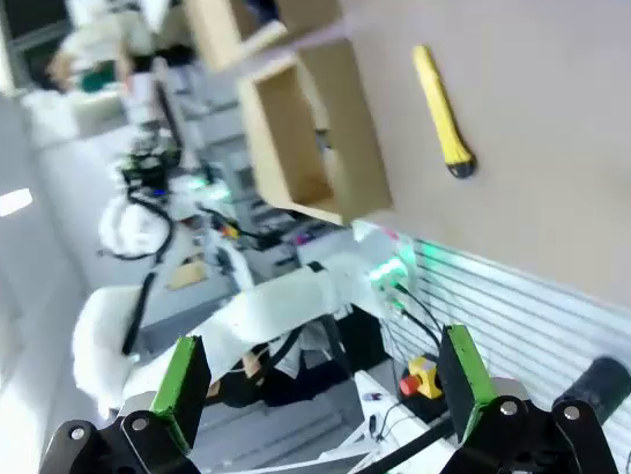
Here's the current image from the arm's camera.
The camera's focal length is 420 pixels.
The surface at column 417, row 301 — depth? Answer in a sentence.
Relative to the camera, the surface at column 417, row 301 sits at a depth of 88.1 centimetres.
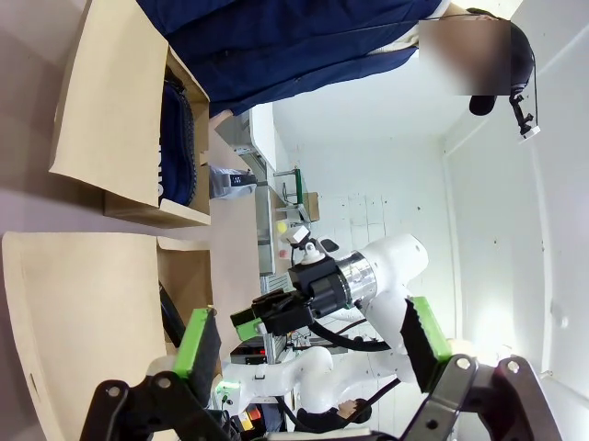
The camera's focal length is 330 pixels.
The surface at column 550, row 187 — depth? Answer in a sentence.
Relative to the camera, the surface at column 550, row 187 sits at a depth of 167.8 centimetres.
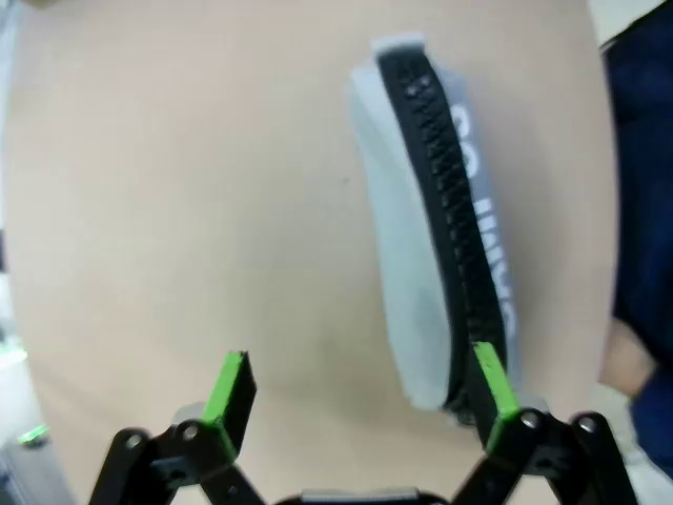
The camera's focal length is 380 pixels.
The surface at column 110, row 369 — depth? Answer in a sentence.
Relative to the camera, the surface at column 110, row 369 sits at a depth of 31.5 centimetres.
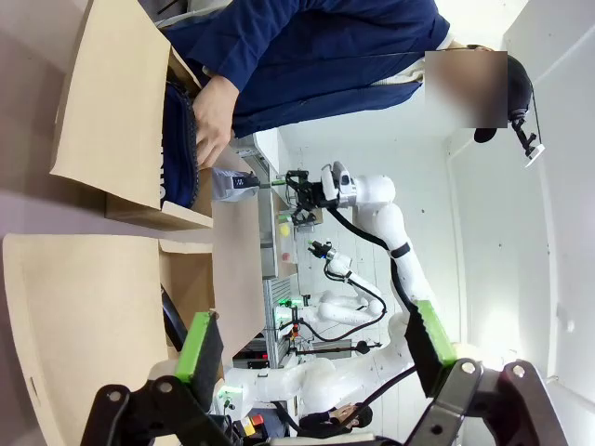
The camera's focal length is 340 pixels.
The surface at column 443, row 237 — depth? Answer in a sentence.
Relative to the camera, the surface at column 443, row 237 sits at a depth of 341.7 centimetres.
